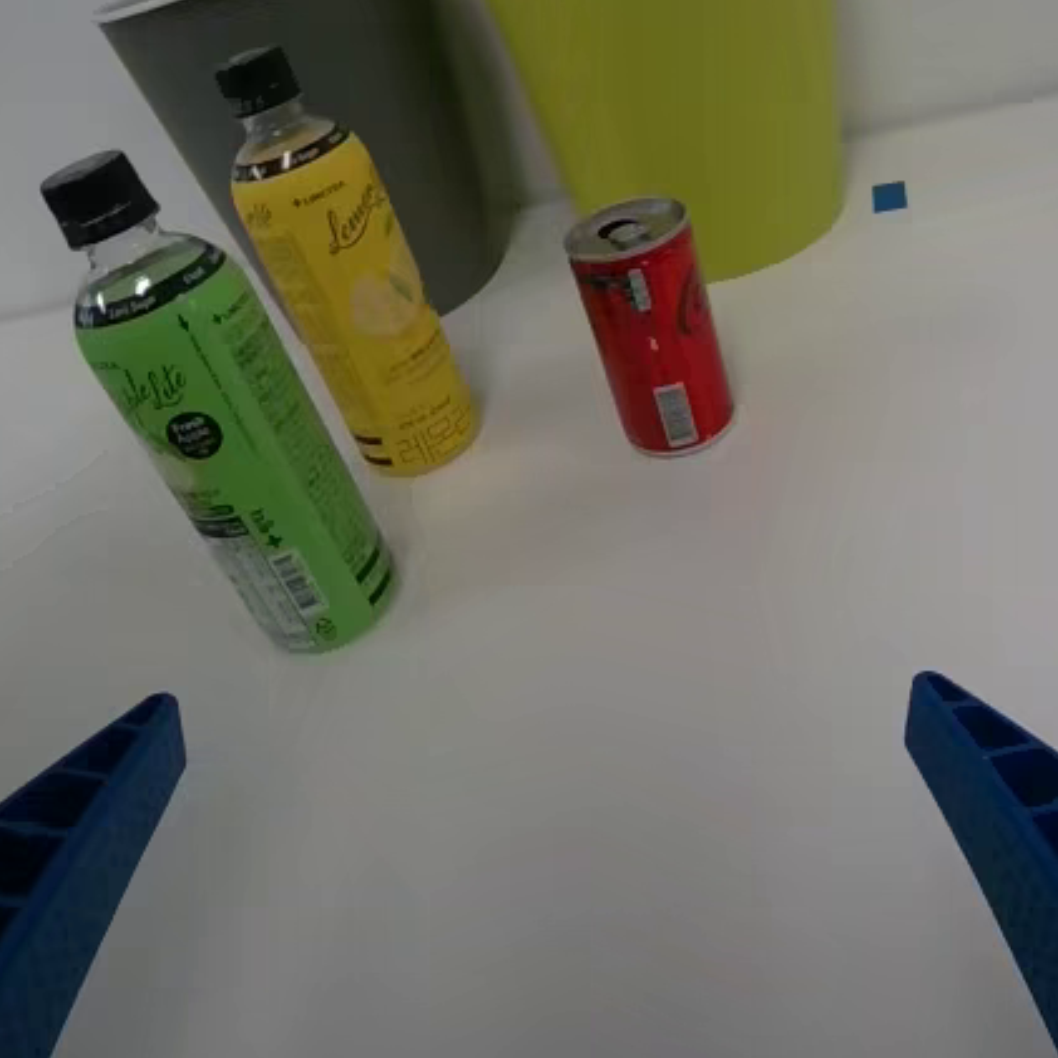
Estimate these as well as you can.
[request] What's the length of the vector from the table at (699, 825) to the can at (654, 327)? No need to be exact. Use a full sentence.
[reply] The table at (699, 825) and the can at (654, 327) are 19 cm apart.
